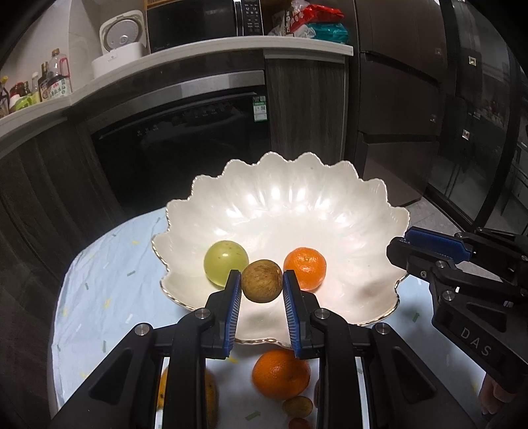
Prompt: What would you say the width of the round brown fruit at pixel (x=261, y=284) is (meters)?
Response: 0.023 m

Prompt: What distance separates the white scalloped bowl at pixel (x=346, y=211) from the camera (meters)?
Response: 0.270 m

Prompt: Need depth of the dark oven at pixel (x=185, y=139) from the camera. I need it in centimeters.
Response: 56.6 cm

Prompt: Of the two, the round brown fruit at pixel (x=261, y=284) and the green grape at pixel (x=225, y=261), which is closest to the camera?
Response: The round brown fruit

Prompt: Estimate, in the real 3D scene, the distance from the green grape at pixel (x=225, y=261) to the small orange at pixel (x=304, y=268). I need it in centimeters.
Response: 7.6 cm

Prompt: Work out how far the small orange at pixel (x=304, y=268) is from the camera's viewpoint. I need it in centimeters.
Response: 18.5 cm

